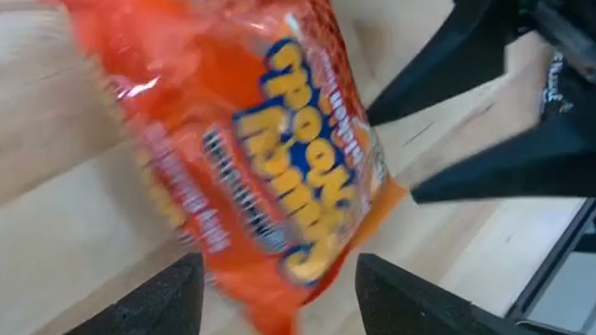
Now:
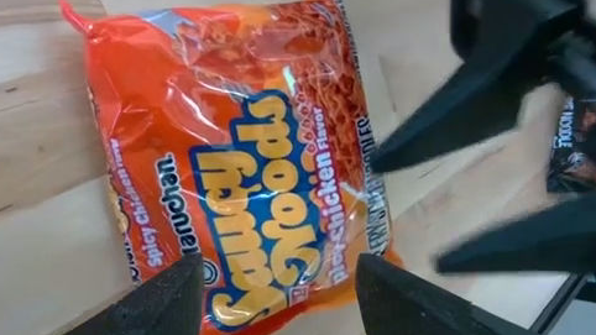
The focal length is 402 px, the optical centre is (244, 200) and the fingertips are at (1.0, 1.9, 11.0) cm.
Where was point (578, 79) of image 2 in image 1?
[546, 30]
